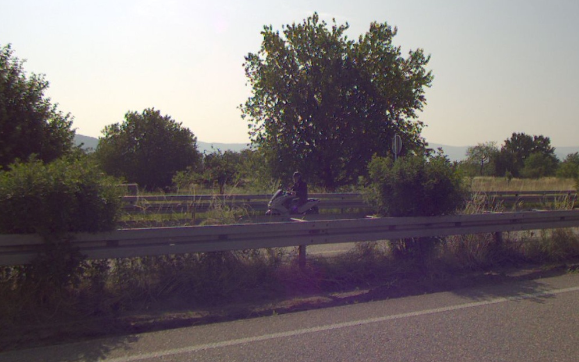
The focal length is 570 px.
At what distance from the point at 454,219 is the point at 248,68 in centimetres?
2820

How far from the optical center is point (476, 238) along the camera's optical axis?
969cm

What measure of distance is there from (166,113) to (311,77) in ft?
122

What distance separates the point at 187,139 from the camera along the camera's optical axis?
66729 mm

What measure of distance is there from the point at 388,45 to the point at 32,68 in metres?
20.6

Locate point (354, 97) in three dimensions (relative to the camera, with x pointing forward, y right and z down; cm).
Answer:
(3034, 345, -427)

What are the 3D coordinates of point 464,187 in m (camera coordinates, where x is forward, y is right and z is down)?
(8.85, 2.68, 0.09)

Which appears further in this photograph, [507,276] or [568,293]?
[507,276]

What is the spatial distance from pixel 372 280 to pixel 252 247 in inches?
67.8

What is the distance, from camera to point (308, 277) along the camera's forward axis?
25.0 ft

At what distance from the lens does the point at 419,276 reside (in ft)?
25.2

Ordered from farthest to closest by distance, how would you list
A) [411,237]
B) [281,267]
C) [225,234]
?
[411,237], [281,267], [225,234]

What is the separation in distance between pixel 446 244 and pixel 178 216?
4391 millimetres

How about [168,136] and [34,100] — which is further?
[168,136]

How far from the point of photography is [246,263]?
7.42 metres

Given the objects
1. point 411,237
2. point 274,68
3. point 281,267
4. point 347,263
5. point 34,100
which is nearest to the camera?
point 281,267

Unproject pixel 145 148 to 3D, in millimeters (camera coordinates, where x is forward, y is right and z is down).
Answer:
(62685, -15883, -3427)

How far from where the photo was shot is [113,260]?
6.52 metres

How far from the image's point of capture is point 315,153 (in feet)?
102

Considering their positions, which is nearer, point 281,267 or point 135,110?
point 281,267

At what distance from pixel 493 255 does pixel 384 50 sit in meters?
25.1

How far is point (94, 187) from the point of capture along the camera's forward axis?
6.15 m

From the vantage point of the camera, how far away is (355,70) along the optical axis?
102 ft
